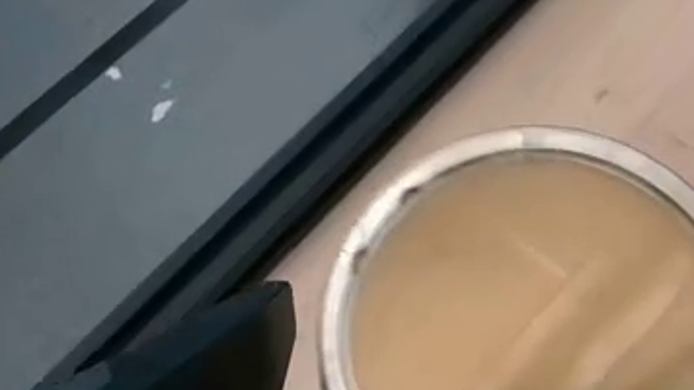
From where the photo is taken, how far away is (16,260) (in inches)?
51.57

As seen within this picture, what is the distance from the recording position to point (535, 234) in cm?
8.5

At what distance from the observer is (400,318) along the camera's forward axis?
0.279ft

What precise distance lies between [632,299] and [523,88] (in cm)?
15.4

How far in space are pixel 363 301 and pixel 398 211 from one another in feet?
0.045

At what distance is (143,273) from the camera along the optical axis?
121.7 centimetres

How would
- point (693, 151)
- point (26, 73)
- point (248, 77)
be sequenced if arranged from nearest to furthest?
point (693, 151) → point (248, 77) → point (26, 73)

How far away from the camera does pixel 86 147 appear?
4.569 feet

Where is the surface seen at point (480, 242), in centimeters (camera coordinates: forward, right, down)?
(8.7, 1.9, 0.7)

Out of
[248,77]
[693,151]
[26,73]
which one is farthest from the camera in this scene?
[26,73]

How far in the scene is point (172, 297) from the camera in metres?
0.202

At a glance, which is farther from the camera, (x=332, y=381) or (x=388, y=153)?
(x=388, y=153)

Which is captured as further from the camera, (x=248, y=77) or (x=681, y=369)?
(x=248, y=77)

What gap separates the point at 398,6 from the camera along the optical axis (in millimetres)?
1346

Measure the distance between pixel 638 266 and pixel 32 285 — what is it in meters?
1.352

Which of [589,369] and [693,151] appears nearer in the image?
[589,369]

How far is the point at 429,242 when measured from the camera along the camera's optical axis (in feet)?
0.291

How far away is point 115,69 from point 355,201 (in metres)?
1.372

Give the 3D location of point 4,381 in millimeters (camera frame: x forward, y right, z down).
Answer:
(1200, -586, 326)

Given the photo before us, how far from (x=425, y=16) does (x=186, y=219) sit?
3.537 feet

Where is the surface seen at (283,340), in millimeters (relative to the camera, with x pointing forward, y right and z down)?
(106, -10, 24)

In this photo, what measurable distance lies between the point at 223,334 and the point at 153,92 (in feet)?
4.591

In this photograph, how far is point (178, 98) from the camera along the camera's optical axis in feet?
4.547
